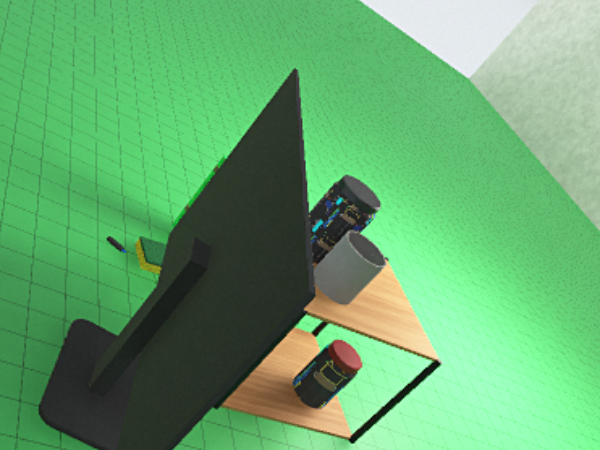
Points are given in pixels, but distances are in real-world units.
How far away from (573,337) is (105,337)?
2.098 m

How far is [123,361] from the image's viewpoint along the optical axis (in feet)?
3.225

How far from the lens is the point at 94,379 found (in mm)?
1005

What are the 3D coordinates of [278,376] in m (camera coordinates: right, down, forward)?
(-0.039, 0.279, 1.338)

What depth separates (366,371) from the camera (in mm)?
1571

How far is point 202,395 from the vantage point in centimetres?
68.5

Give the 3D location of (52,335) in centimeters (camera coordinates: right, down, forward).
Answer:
(-36.5, 16.4, 105.5)

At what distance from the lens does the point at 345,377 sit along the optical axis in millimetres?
1289

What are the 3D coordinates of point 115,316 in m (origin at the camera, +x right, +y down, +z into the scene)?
(-0.302, 0.150, 1.178)

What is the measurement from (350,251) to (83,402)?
17.81 inches

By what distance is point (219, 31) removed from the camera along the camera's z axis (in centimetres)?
276.9

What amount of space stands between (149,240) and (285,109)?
0.471 meters

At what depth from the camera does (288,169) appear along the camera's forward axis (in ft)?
2.790

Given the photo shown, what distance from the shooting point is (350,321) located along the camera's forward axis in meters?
1.149

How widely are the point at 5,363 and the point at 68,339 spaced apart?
0.368 ft

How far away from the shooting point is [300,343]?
57.82 inches
